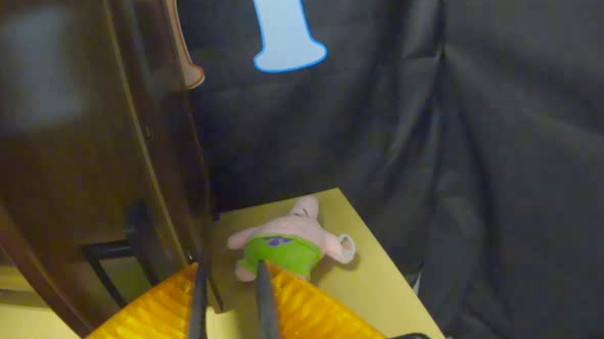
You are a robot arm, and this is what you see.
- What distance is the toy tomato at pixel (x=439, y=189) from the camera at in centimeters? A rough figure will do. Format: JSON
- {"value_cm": null}
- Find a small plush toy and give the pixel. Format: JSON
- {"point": [289, 242]}
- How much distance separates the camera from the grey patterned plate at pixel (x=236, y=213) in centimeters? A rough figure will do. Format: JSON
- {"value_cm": null}
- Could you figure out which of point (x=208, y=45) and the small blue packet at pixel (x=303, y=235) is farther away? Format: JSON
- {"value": null}
